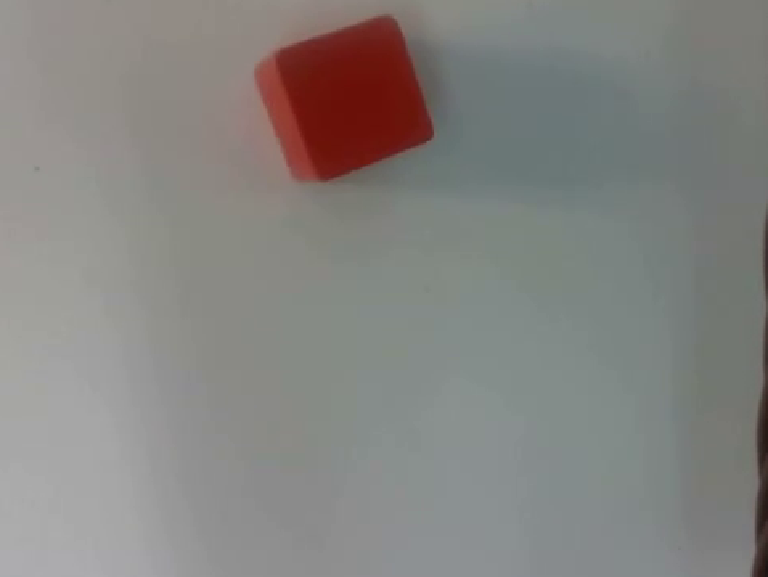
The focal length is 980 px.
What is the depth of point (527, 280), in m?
0.273
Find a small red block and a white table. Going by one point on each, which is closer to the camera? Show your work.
Small red block: at (346, 98), depth ≈ 21.8 cm
White table: at (373, 449), depth ≈ 26.2 cm
Depths: 21.8 < 26.2
Closer: small red block
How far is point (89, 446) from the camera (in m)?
0.235
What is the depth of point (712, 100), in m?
0.288
